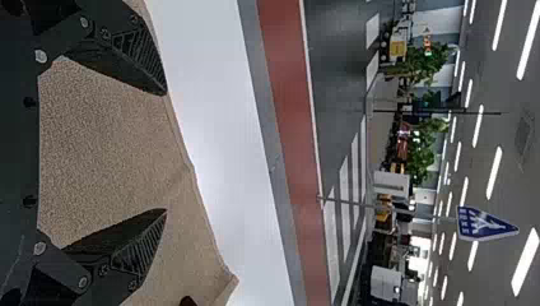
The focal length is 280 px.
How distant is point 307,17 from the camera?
289.1 cm

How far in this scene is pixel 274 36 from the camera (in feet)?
7.46

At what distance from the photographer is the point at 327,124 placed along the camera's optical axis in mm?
3842

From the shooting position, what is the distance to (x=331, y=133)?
404.5cm

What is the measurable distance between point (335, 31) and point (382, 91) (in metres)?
5.05

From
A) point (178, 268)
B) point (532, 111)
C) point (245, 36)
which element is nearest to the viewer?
point (178, 268)

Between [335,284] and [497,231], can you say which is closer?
[497,231]

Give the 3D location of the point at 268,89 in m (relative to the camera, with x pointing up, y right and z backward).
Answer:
(0.503, -0.017, -2.243)

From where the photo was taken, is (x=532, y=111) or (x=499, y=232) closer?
(x=499, y=232)

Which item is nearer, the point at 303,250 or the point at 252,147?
the point at 252,147

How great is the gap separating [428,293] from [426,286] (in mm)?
242

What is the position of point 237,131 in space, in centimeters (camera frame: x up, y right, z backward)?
(3.2, -5.2, -44.3)

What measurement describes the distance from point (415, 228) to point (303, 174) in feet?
30.15

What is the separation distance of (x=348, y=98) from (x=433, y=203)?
31.605 feet

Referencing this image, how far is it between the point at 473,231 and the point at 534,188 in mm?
2316

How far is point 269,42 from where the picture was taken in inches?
87.03

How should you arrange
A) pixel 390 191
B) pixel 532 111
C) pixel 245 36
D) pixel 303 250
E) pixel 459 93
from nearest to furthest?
pixel 245 36 → pixel 303 250 → pixel 532 111 → pixel 459 93 → pixel 390 191

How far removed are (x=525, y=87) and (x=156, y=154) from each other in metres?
6.42

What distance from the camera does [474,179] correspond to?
7.27 m

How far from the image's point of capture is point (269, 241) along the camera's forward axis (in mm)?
579

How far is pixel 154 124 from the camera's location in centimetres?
30.7

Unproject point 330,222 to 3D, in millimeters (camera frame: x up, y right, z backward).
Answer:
(-1104, 943, -4309)

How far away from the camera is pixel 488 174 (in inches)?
243.04
